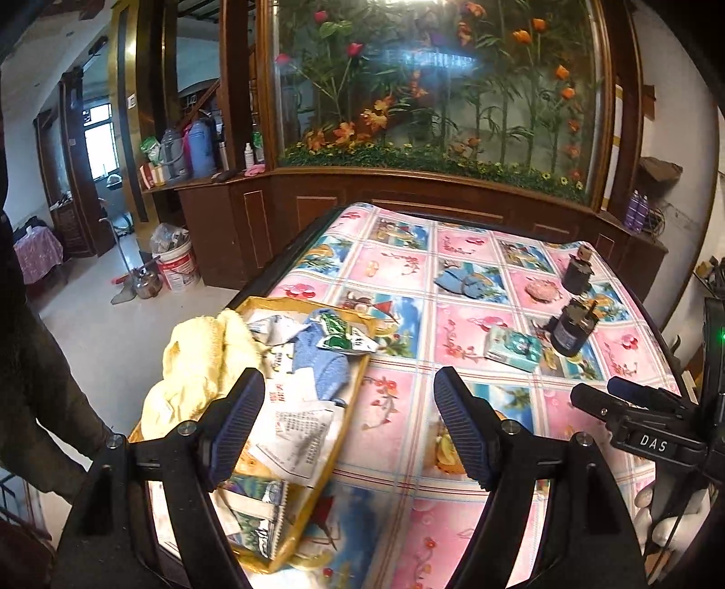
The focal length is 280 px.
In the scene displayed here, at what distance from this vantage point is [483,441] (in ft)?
0.220

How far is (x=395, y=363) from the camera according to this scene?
1.077 feet

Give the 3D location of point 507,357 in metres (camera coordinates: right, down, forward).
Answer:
(0.198, 0.075, 0.303)

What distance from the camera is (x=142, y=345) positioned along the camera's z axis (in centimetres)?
133.3

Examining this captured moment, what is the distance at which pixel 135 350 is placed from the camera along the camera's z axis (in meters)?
1.300

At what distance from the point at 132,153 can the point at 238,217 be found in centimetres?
109.5

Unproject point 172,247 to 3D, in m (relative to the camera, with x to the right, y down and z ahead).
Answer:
(-1.165, -0.332, 1.572)

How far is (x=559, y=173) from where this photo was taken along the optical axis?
3.410 ft

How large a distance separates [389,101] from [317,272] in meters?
1.098

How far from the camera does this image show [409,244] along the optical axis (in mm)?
572

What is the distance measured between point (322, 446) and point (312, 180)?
53.65 inches

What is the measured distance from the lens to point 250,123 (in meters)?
1.332

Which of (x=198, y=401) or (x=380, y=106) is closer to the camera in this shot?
(x=198, y=401)

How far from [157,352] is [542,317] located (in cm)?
170.8

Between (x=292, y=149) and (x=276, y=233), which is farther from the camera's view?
(x=276, y=233)

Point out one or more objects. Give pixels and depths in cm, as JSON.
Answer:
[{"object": "blue cloth", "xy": [326, 367], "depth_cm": 26.4}, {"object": "bench", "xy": [394, 521], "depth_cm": 18.0}, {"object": "yellow towel", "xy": [195, 363], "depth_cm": 22.6}, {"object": "yellow tray", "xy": [354, 384], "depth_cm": 26.9}]

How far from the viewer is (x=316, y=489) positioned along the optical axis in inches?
6.86

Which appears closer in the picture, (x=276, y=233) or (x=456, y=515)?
(x=456, y=515)
